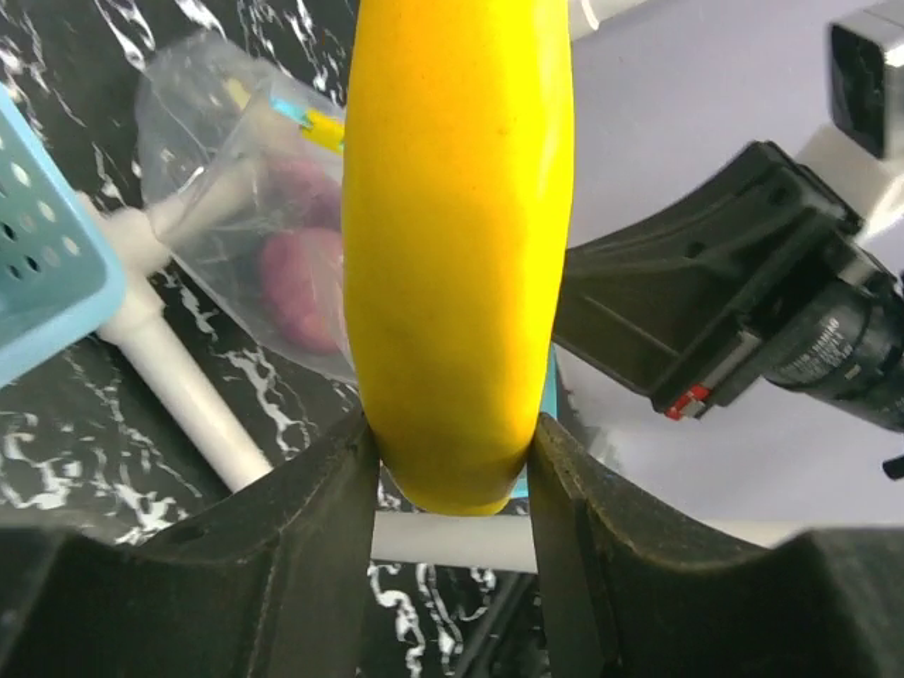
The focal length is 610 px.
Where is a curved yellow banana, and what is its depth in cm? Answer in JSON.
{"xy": [456, 141], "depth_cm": 8.2}
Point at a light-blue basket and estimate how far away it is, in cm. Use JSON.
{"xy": [41, 297], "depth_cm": 25.3}
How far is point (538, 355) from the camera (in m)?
0.104
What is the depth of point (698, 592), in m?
0.045
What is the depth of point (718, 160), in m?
0.625
